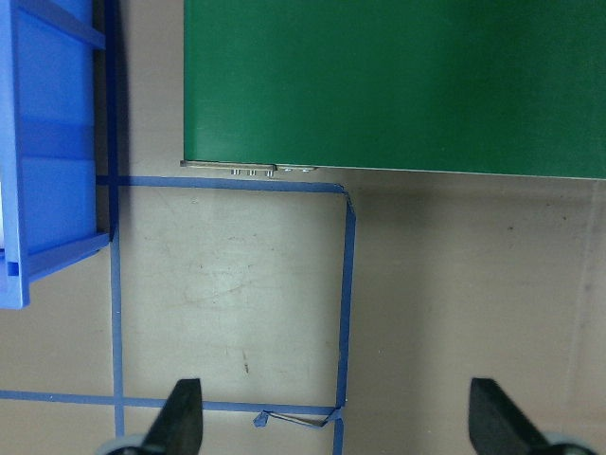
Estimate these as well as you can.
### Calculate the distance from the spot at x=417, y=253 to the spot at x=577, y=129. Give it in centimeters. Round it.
roughly 18 cm

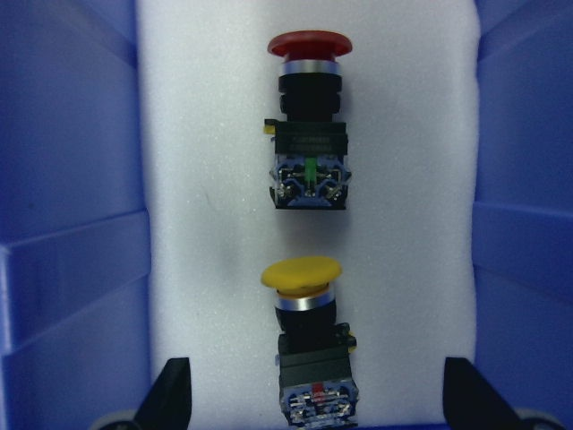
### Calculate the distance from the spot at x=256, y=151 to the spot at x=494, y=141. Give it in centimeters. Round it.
roughly 12 cm

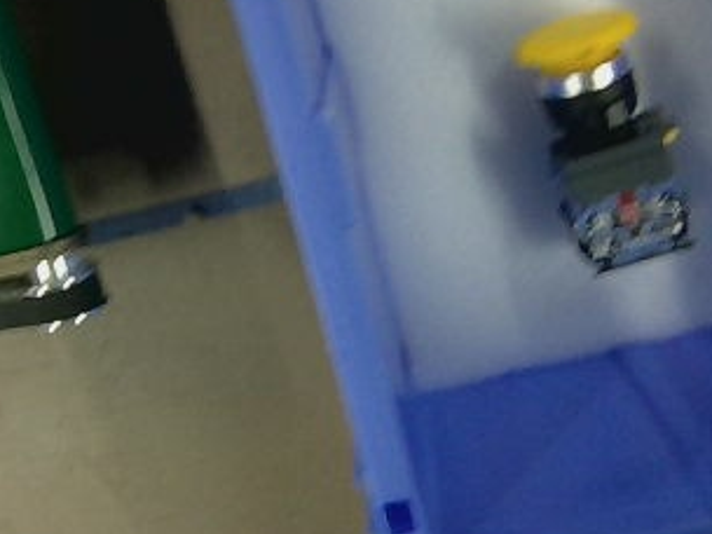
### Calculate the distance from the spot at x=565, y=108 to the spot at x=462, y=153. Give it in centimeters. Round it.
roughly 5 cm

